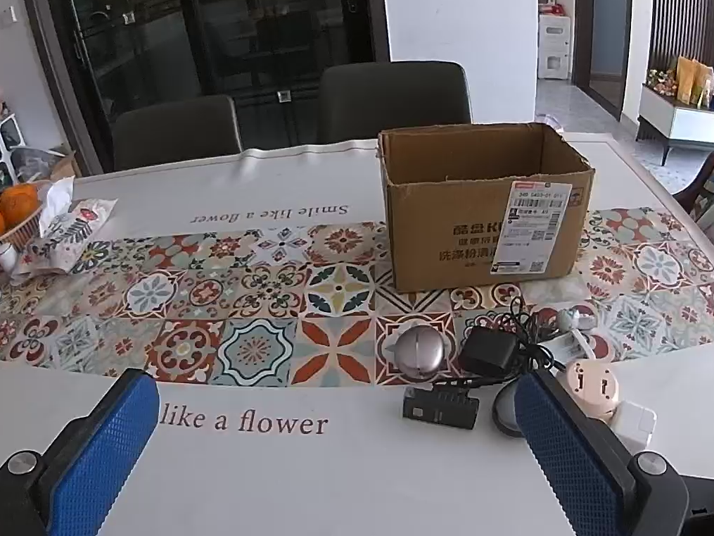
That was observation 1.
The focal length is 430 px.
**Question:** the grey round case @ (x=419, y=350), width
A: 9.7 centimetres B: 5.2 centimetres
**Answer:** B

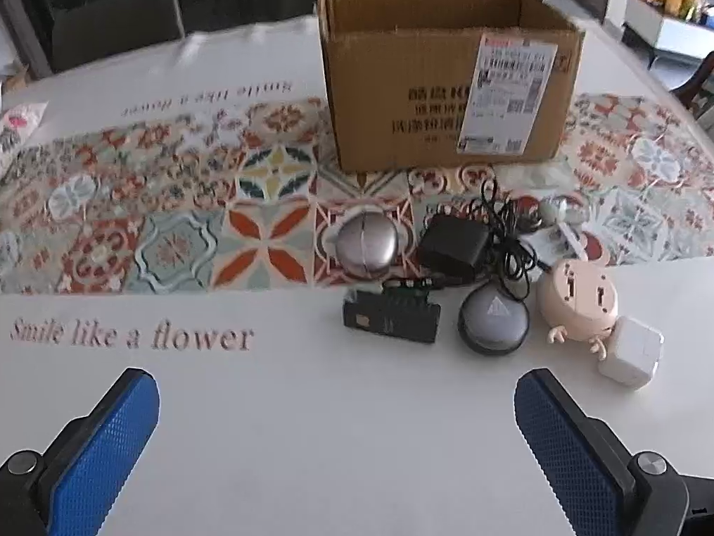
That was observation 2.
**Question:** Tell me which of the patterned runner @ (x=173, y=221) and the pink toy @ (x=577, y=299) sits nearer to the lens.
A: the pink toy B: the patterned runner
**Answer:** A

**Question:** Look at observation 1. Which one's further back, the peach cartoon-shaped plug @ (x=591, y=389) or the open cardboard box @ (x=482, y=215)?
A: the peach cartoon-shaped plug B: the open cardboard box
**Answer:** B

